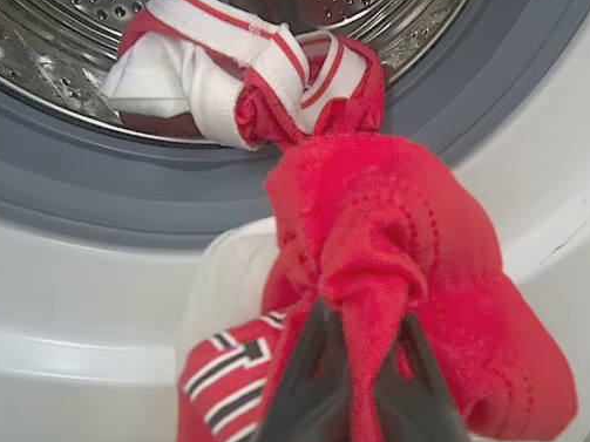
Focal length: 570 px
Prompt: Can the hand, opened 150mm, get around the cloth near (278,87)? Return a boolean.
Response: True

Prompt: real length of the cloth near (278,87)? Answer in mm. Roughly is fine.
Response: Approx. 146mm.

